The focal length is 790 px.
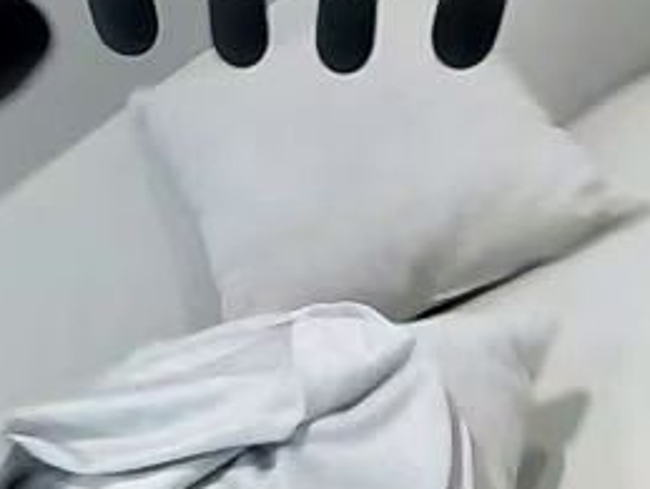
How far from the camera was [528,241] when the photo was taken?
0.718 metres

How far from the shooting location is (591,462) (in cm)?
46.9

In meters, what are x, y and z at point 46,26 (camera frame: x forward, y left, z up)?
(0.063, 0.023, 0.018)

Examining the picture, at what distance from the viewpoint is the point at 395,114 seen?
0.776m

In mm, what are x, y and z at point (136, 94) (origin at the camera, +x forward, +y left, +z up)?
(773, 189, 151)

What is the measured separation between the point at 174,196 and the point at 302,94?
16.7 cm

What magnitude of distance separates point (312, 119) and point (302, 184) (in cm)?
7.0

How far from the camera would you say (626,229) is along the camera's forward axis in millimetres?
656

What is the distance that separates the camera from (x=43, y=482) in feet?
1.666

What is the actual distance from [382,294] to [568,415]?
0.254m

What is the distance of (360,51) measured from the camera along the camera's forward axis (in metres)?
0.201

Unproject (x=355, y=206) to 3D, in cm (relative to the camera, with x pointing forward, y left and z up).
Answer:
(75.2, -2.8, 3.6)

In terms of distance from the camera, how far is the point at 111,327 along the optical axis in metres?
0.769

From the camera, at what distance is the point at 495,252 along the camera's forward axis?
2.370ft

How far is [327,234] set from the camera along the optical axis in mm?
752

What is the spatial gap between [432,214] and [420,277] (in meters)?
0.058
